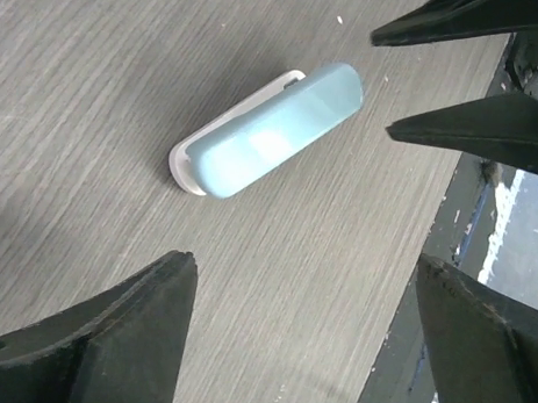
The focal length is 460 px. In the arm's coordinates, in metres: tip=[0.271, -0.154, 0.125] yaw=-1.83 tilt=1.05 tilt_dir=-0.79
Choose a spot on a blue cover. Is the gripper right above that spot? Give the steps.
Blue cover: pixel (250, 145)
Where the gripper would land: (159, 238)
Error right in the picture ≈ 0.027 m
Error up in the picture ≈ 0.046 m
Picture right, in the arm's axes = (cos(yaw), sin(yaw)) = (cos(-1.83), sin(-1.83)) = (-0.256, -0.967)
Picture up, in the arm's axes = (-sin(yaw), cos(yaw)) = (0.967, -0.256)
Move = error right × picture right + error up × picture up = 0.027 × (-0.256, -0.967) + 0.046 × (0.967, -0.256) = (0.038, -0.038) m
New position = tip + move = (0.271, -0.154) + (0.038, -0.038) = (0.309, -0.192) m
Length of the move = √(0.038² + (-0.038)²) = 0.054 m
Lined up (within 0.02 m)? 0.054 ≥ 0.02, so no
